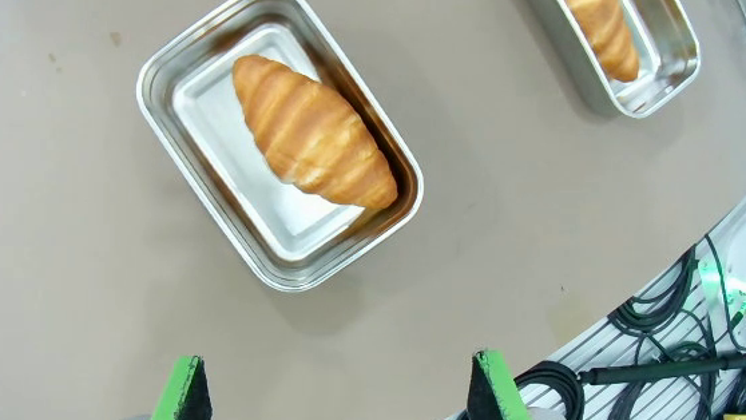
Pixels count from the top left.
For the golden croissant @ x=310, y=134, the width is 7 cm.
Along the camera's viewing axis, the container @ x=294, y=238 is 37 cm out.
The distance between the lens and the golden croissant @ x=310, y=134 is 31 cm.
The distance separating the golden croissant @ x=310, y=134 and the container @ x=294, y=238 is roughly 9 cm.
